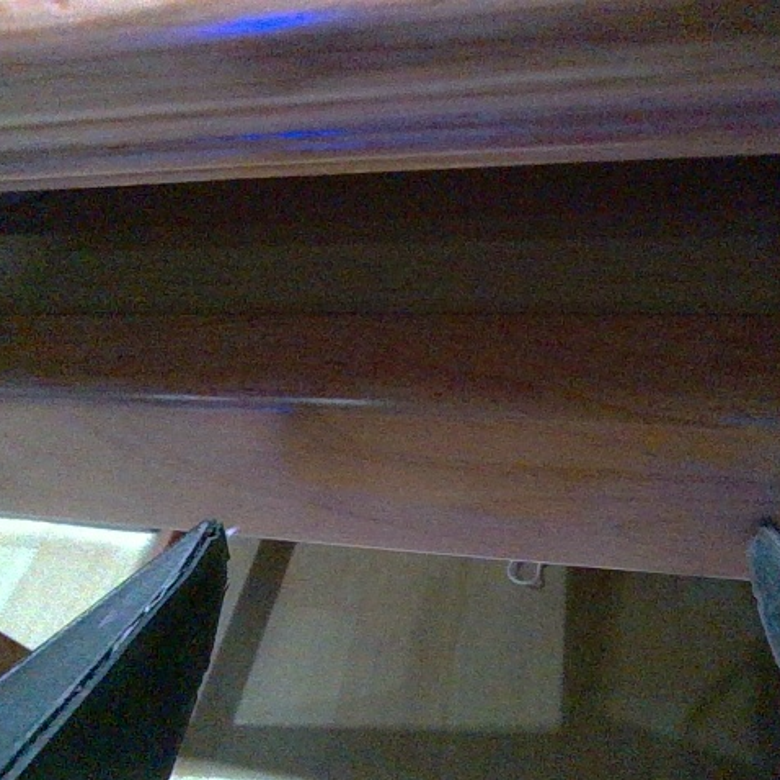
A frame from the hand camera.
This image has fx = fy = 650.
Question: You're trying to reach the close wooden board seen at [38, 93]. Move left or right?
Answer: left

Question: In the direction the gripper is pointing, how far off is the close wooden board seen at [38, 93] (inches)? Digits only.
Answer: 0.2

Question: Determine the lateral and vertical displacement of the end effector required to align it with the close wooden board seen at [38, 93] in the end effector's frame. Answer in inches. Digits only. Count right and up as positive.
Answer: (-2.1, 2.5)

